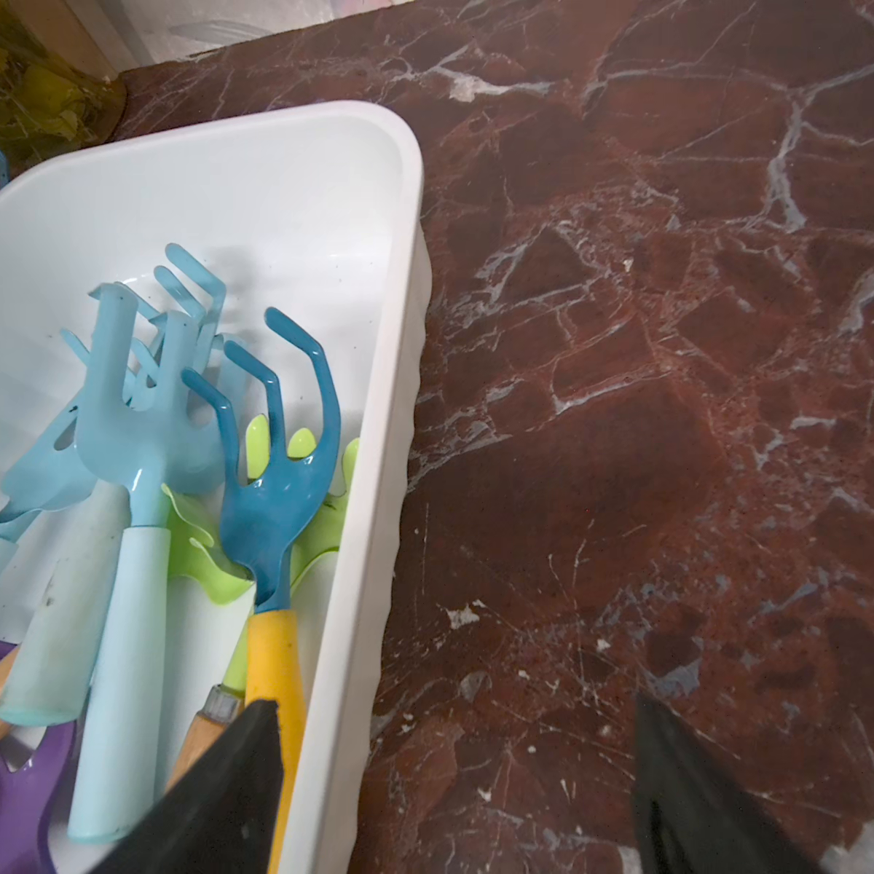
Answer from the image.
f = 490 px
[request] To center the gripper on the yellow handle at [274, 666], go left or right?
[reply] left
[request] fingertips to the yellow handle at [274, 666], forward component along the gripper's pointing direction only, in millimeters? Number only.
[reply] 58
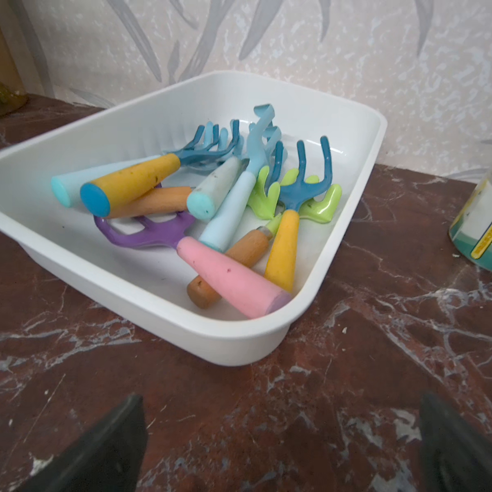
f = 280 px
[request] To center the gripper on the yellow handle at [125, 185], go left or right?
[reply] left
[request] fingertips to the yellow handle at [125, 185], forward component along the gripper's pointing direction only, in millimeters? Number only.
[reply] 149
